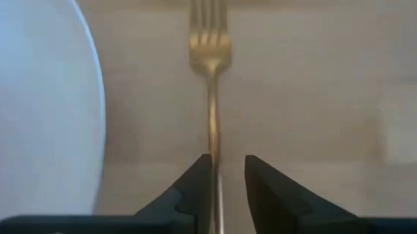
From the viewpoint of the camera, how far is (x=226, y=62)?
0.473 ft

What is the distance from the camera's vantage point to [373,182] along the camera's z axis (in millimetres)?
134

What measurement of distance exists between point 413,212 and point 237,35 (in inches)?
5.55

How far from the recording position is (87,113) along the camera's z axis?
12.5cm

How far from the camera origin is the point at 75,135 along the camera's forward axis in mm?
124

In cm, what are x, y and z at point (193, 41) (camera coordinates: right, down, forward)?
(-0.9, -4.5, 14.6)

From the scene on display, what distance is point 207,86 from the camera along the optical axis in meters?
0.142

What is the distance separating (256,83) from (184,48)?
48mm

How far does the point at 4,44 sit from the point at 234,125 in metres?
0.136

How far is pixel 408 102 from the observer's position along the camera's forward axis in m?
0.142

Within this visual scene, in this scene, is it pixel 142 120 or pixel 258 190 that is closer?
pixel 258 190

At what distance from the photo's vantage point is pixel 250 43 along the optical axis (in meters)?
0.147

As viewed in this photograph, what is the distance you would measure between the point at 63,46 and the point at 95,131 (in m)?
0.052

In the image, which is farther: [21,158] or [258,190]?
[21,158]

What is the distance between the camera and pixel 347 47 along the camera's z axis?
148 mm

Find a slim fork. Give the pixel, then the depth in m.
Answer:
(210, 42), 0.145 m

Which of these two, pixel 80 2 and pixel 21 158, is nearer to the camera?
pixel 21 158

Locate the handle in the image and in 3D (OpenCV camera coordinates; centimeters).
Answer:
[215,139], at (0.4, 1.2, 13.6)

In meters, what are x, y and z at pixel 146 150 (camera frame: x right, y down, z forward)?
(-0.035, 0.019, 0.136)
